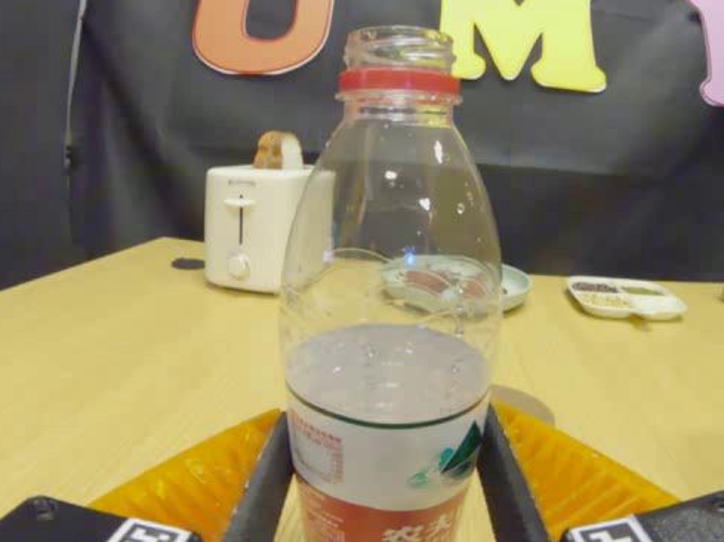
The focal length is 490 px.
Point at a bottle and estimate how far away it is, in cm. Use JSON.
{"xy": [391, 258], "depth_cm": 10.5}
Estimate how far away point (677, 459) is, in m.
0.236
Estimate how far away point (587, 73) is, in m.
0.802
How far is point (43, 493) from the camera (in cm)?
17.2
